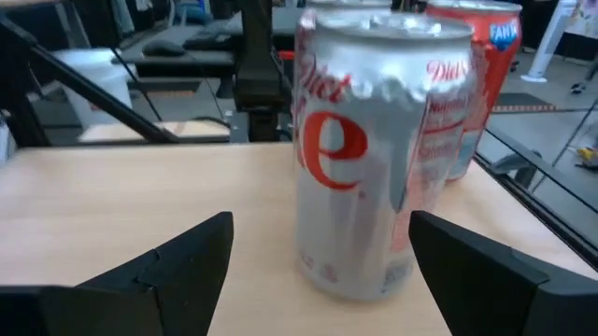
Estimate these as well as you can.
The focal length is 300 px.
For the fingers to point straight at the Diet Coke can near (385, 76), how much horizontal and vertical travel is needed? Round it. Don't use digits. Answer: Right by two centimetres, up by five centimetres
How far forward along the tool axis does the red Fanta can near (491, 15) sit relative to the gripper's fingertips? Round it. Don't use digits. Answer: Ten centimetres
Is the red Fanta can near (491, 15) sitting left or right of the fingertips? Answer: Right
